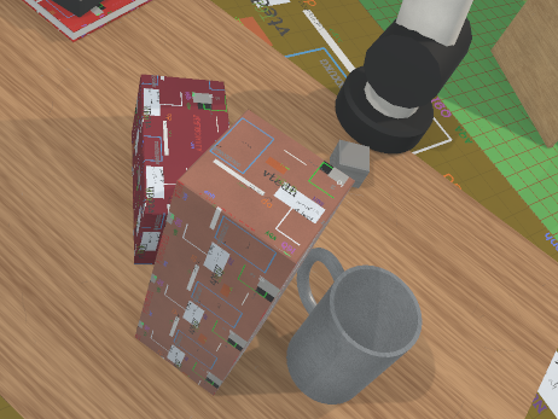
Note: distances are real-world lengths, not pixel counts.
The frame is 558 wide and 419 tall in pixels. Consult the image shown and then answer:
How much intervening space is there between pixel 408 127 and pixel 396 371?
0.788ft

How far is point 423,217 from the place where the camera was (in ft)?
2.058

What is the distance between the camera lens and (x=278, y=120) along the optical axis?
64.4cm

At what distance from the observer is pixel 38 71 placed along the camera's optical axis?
593mm

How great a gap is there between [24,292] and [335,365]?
0.232m

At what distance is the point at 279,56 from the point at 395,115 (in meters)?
0.147

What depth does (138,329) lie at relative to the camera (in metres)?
0.470

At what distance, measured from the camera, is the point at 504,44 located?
198.6 centimetres

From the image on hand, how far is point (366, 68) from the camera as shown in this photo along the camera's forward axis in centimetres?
60.0

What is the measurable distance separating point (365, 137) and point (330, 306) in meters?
0.259

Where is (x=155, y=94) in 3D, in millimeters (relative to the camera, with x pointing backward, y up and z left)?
(-516, 92, 99)

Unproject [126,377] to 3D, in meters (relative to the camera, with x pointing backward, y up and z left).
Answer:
(-0.467, -0.119, 0.109)

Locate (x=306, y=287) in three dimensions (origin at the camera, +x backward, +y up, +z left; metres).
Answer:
(-0.510, -0.061, -0.021)

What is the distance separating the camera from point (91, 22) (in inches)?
24.68

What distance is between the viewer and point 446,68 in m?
0.571

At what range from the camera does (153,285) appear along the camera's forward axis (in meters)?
0.411
